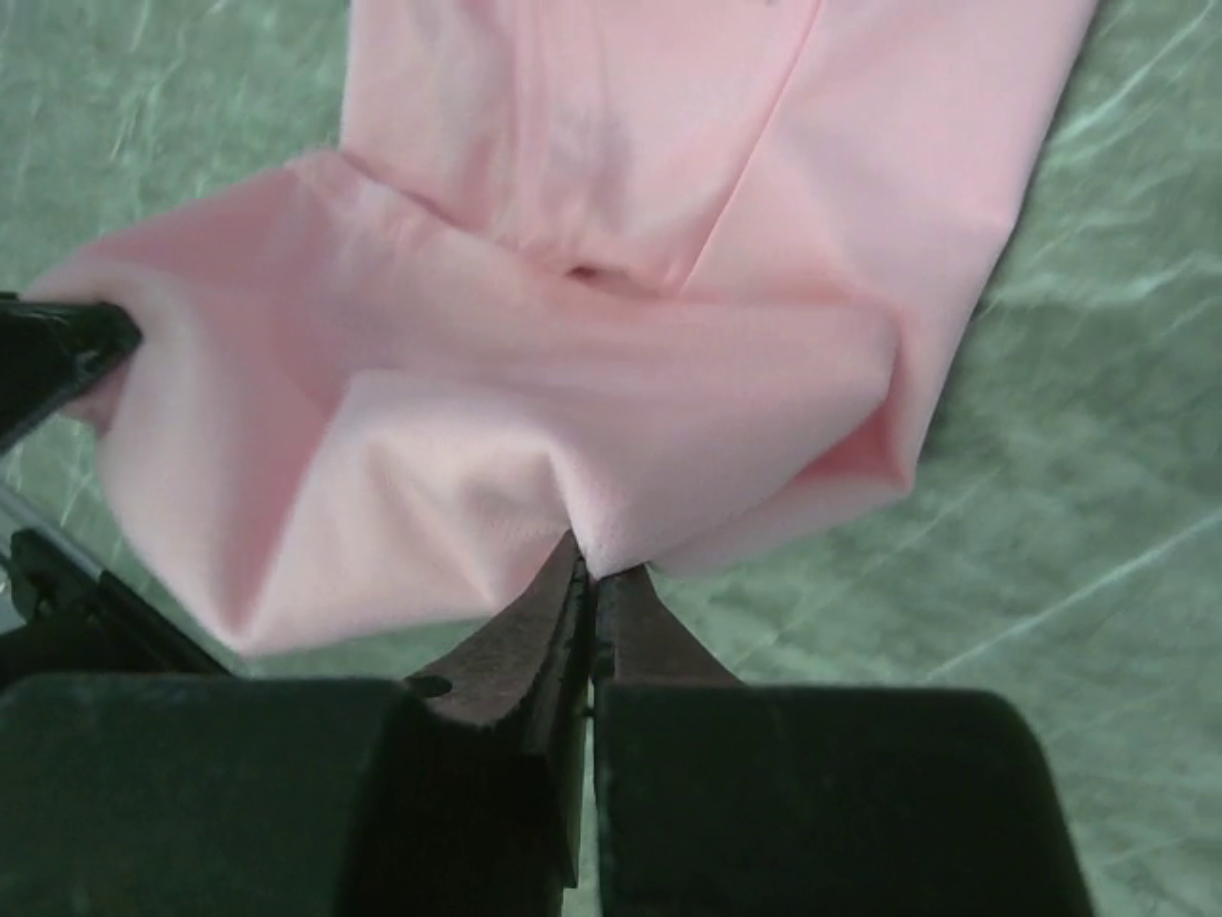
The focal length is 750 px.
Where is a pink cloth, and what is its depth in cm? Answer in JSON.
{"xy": [625, 276], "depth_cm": 24.5}
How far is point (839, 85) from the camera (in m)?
0.207
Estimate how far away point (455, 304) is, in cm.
25.1
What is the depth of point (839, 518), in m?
0.224
